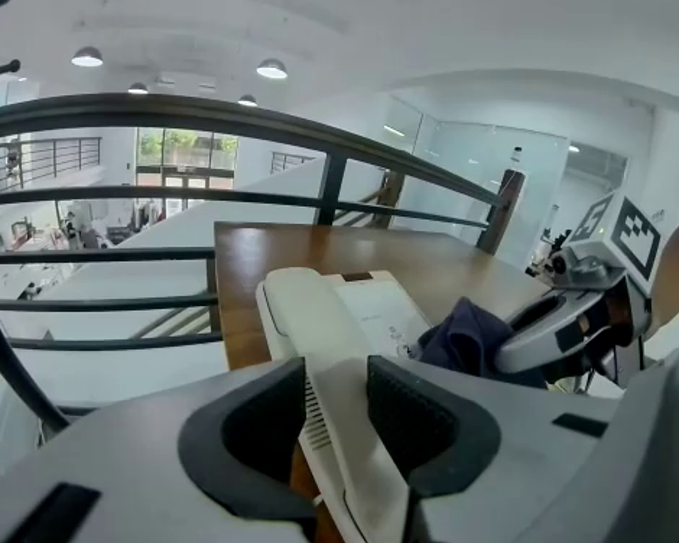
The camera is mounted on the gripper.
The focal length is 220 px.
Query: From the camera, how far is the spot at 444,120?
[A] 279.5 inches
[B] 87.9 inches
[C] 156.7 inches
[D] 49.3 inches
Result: C
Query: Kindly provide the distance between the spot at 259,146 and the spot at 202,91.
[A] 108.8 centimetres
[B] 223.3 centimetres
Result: B
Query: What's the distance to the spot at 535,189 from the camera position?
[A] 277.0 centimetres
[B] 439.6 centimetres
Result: A
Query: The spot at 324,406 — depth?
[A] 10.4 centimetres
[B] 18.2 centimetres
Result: A
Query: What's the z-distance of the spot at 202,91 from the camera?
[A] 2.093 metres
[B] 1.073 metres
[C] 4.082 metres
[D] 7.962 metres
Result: C
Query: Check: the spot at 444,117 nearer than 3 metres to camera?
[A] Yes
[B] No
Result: B
